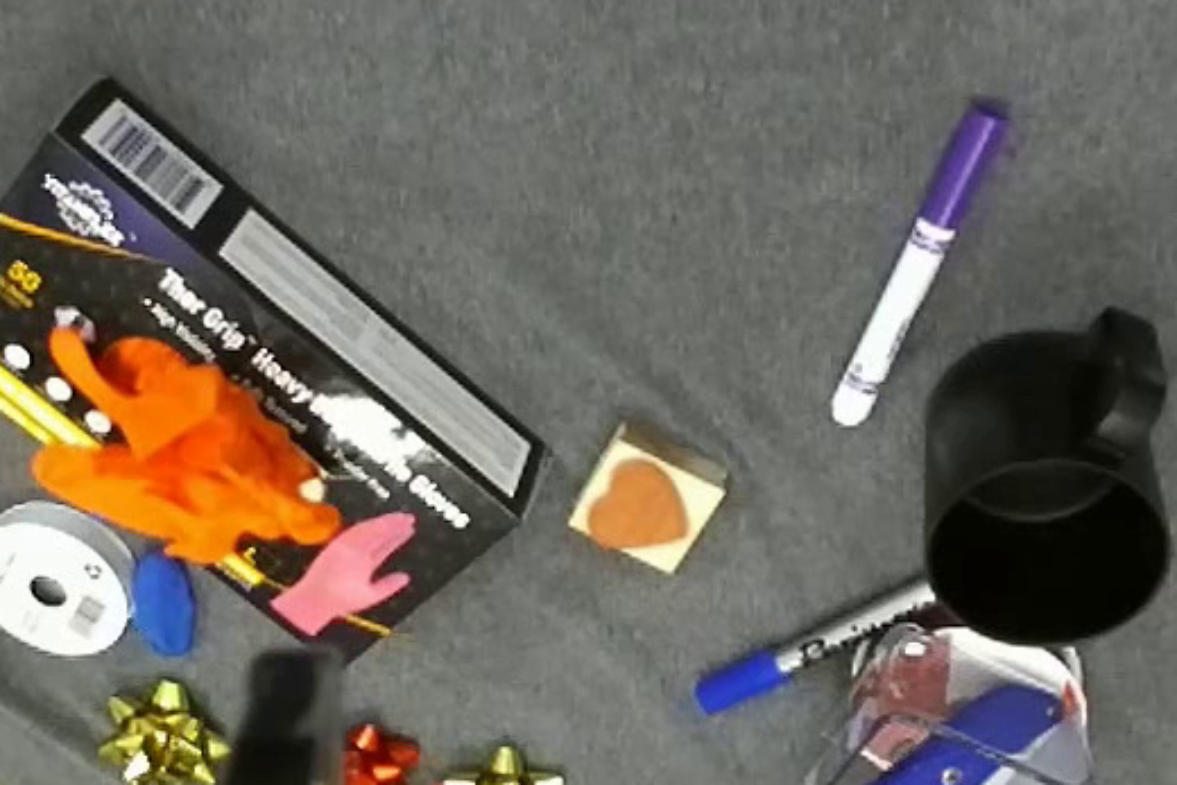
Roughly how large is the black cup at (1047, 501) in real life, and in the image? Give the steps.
True span ~ 11.9 cm
Endpoints: (1047, 331), (1047, 643)
Span in pixels = 643 - 331 = 312 px
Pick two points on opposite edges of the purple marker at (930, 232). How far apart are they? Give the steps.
True span ~ 14.4 cm
Endpoints: (837, 423), (994, 104)
Span in pixels = sqrt((994 - 837)**2 + (423 - 104)**2) = 356 px
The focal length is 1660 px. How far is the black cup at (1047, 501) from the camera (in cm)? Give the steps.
Distance from the camera = focal length * true span / span in pixels = 1660 * 11.9 / 312 = 63.3 cm
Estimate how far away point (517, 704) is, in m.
0.85
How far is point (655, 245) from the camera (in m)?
0.67
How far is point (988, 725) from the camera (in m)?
0.72
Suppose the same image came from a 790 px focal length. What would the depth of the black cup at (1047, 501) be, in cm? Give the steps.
Distance from the camera = focal length * true span / span in pixels = 790 * 11.9 / 312 = 30.1 cm
